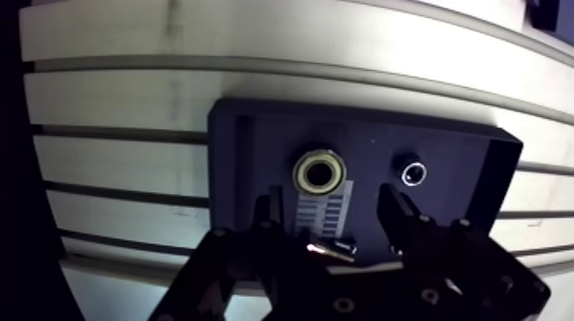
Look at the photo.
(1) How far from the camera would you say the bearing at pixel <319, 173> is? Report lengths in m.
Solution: 0.208 meters
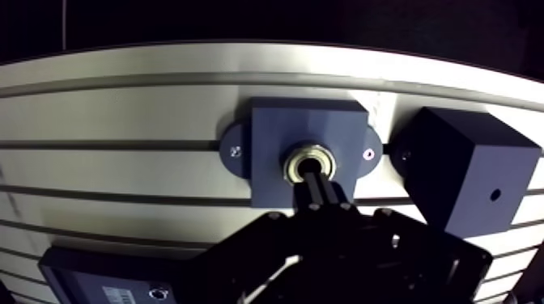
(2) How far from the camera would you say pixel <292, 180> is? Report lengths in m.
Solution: 0.200 meters
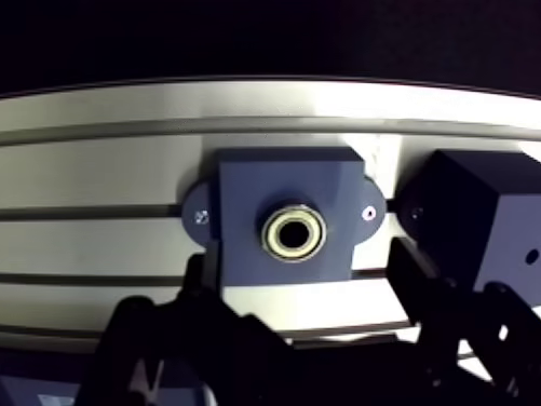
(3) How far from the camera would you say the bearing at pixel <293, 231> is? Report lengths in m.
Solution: 0.220 meters
